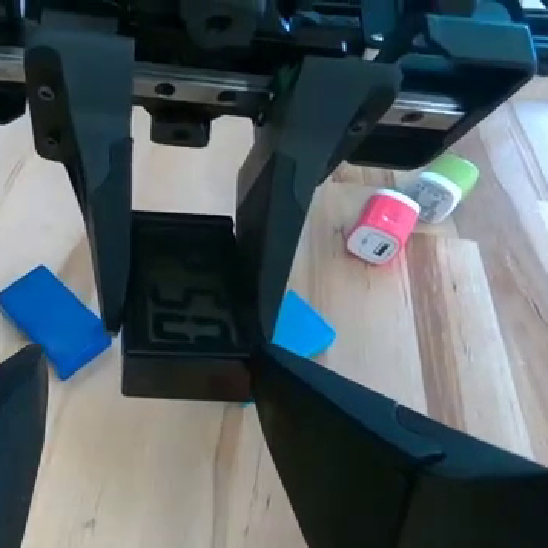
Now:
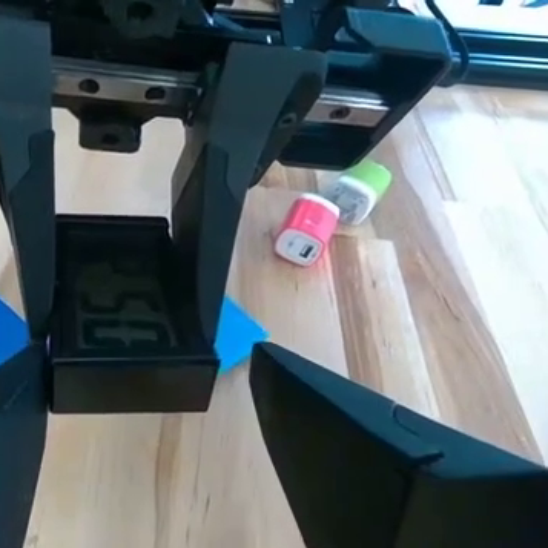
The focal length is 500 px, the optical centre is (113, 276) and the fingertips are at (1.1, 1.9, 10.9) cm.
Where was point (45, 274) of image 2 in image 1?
[120, 269]
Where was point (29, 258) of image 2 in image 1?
[106, 254]
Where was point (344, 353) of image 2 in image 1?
[419, 358]
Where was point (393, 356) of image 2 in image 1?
[474, 364]
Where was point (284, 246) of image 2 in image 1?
[357, 243]
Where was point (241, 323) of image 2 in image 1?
[310, 320]
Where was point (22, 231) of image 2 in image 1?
[101, 229]
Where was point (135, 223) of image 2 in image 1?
[203, 222]
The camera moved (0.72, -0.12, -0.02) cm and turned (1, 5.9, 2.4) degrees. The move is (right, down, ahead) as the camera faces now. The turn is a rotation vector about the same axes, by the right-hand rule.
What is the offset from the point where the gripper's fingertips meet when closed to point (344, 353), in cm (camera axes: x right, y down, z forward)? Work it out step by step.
Match in image 1: (419, 358)
Lens distortion: small, but there's too little parallax to triangulate reliably
Depth: about 27.5 cm
Right of the camera = (x - centre x) * depth / focal length = (344 - 113) * 27.5 / 500 = 12.7 cm
Down from the camera = (y - centre y) * depth / focal length = (353 - 276) * 27.5 / 500 = 4.2 cm
From the fingertips = (right, down, depth) - fingertips = (12.7, 4.2, 27.5) - (1.1, 1.9, 10.9) = (11.6, 2.3, 16.6) cm
Between the fingers? no
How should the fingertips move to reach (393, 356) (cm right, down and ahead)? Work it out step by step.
Match in image 1: (474, 364)
Lens distortion: small, but there's too little parallax to triangulate reliably
Depth: about 27.4 cm
Right of the camera: about 15.5 cm
Down from the camera: about 4.4 cm
From the fingertips = (right, down, depth) - fingertips = (15.5, 4.4, 27.4) - (1.1, 1.9, 10.9) = (14.4, 2.5, 16.5) cm
Between the fingers? no
